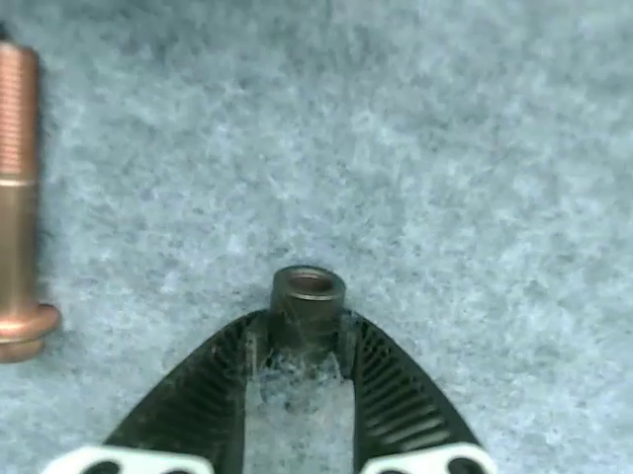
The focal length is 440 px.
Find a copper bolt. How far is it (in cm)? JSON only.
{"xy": [18, 197], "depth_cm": 10.0}
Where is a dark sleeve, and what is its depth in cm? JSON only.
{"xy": [309, 288], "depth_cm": 10.3}
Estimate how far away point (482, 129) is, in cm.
9.9
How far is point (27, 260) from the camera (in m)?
0.107
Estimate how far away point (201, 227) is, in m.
0.109
